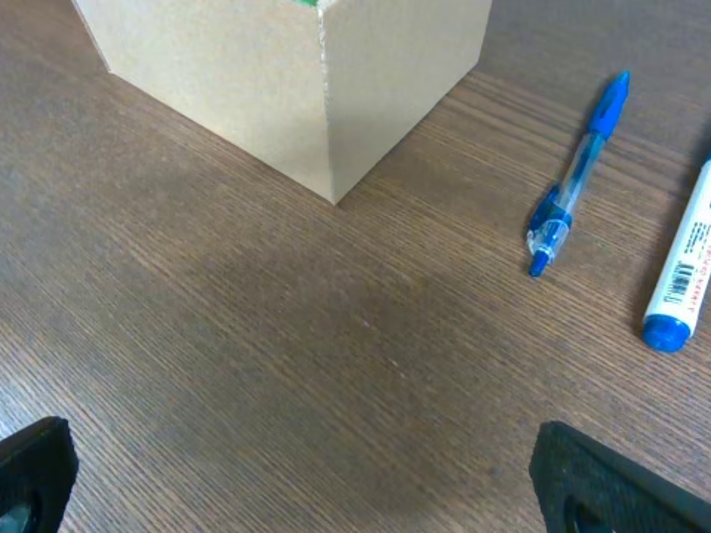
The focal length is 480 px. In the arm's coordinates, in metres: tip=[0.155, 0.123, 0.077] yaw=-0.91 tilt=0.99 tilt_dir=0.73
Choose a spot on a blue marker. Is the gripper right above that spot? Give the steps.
Blue marker: pixel (673, 310)
Where the gripper would land: (330, 495)
Gap right in the image ~ 0.131 m
Gap up in the image ~ 0.061 m
Image right, in the arm's axes = (cos(yaw), sin(yaw)) = (cos(-0.91), sin(-0.91)) = (0.614, -0.790)
Image up, in the arm's axes = (-sin(yaw), cos(yaw)) = (0.790, 0.614)
Move = gap right * image right + gap up * image up = 0.131 * (0.614, -0.790) + 0.061 * (0.790, 0.614) = (0.129, -0.066) m
Goal = tip + move = (0.155, 0.123) + (0.129, -0.066) = (0.284, 0.057) m
Distance to move = sqrt(0.129**2 + (-0.066)**2) = 0.145 m
Lined up (within 0.02 m)? 0.145 >= 0.02, so no
